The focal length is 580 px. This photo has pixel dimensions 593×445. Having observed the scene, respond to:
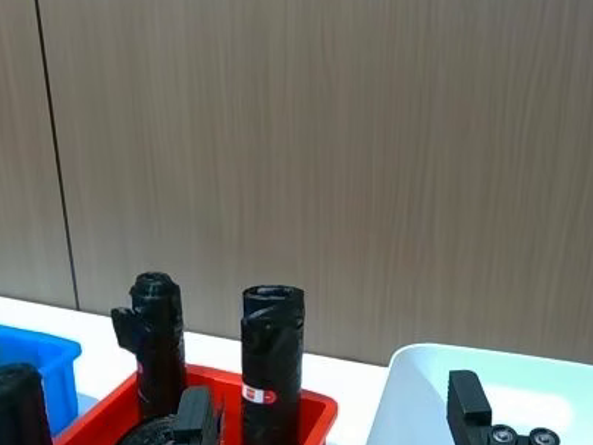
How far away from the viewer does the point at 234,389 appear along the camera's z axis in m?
0.48

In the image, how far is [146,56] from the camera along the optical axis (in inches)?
24.38

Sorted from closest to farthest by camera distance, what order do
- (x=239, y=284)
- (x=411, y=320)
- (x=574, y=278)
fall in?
(x=574, y=278), (x=411, y=320), (x=239, y=284)

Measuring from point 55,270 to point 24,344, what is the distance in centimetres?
21.4

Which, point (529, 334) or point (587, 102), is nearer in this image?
point (587, 102)

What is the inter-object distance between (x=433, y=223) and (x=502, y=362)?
17.2 cm

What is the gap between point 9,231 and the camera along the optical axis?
2.492 ft

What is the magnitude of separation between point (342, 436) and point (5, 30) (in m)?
0.58

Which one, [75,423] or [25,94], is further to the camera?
[25,94]

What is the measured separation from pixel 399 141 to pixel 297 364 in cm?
24.3

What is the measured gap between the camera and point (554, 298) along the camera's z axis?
1.810ft

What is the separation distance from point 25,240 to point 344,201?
43.2cm

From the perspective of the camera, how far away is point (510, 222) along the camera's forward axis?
0.54m

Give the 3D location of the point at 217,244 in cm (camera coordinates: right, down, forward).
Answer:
(-8.9, 2.5, 66.2)

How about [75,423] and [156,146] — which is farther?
[156,146]

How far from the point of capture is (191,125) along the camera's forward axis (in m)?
0.63

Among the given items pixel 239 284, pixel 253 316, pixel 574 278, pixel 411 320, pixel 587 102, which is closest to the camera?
pixel 253 316

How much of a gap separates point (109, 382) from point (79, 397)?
0.106 feet

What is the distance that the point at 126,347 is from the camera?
0.46 m

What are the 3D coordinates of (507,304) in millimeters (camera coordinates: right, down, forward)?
(210, 82, 569)

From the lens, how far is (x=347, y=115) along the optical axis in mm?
565

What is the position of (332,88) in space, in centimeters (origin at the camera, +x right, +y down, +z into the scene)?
(3.5, -13.0, 56.1)

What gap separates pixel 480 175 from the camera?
539 millimetres
